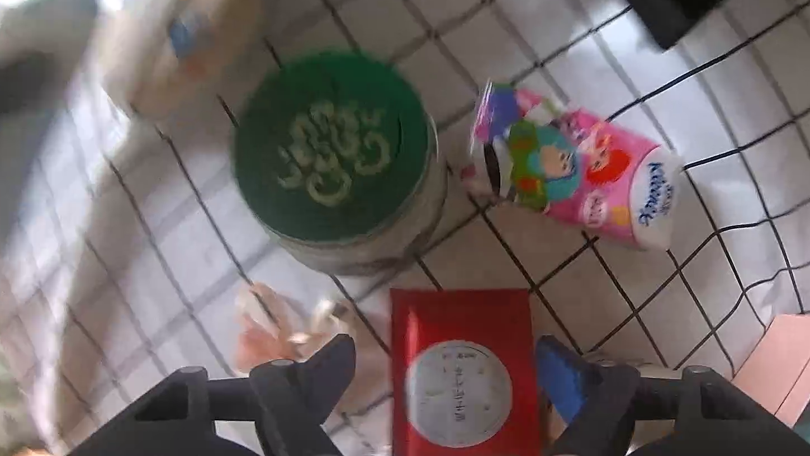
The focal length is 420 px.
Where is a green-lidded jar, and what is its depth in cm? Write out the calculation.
Location: (332, 147)
Edge pixels: (269, 233), (416, 92)
Size in the image = sqrt((416 - 269)^2 + (233 - 92)^2) = 204 px
Physical size: about 6.3 cm
Depth = focal length * physical size / size in the image = 420 * 6.3 / 204 = 13.0 cm
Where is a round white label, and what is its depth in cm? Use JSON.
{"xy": [459, 395], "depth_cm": 17.6}
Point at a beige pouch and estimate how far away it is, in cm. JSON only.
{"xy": [198, 24], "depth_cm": 13.2}
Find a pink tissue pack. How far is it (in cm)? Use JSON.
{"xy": [578, 169], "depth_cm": 18.4}
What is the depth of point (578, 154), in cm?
18.5
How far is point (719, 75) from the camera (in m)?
0.168
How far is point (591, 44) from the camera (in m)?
0.198
